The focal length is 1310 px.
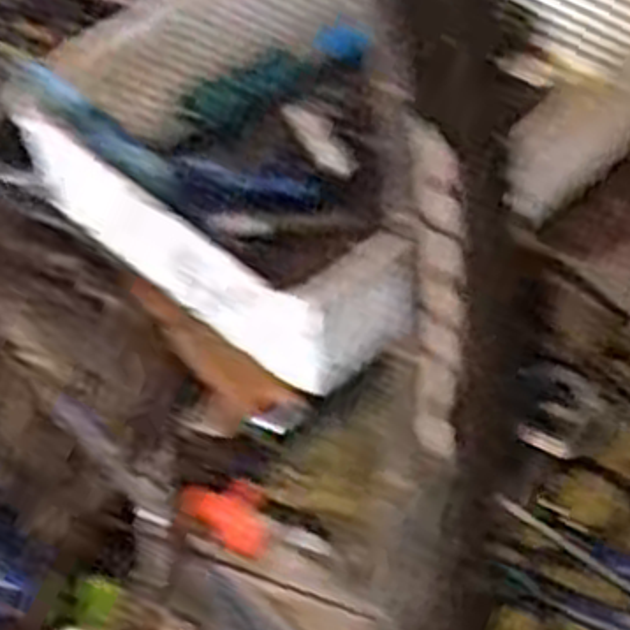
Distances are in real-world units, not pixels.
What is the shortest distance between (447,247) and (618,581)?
0.218 m

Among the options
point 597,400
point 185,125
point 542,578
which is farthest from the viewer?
point 185,125

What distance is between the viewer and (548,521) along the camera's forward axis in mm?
669

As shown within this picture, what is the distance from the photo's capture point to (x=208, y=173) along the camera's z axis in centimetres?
78.7

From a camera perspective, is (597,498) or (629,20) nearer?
(597,498)

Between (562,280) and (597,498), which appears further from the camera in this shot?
(562,280)

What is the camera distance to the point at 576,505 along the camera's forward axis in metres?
0.675

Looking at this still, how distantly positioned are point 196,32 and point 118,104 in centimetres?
7.6

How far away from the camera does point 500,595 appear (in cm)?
64.4

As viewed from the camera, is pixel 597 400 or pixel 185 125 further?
pixel 185 125

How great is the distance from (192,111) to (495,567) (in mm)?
345

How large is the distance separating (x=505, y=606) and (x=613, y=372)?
16.0cm

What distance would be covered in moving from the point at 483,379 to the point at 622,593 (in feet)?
0.461

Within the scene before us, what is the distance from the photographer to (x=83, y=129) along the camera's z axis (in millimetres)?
738

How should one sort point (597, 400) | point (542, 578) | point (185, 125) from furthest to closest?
point (185, 125) → point (597, 400) → point (542, 578)

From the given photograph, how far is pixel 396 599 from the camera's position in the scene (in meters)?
0.544

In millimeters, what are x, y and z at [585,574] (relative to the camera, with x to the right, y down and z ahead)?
(136, 131, 648)

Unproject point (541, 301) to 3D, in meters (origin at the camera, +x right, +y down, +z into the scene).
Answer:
(0.130, -0.008, 0.749)

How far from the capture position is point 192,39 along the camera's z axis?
81.4cm

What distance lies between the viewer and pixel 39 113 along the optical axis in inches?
29.31

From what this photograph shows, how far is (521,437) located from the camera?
70.0cm

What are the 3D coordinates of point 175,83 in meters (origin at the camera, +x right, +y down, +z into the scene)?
(-0.085, -0.141, 0.807)

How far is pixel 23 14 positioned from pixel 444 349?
457mm
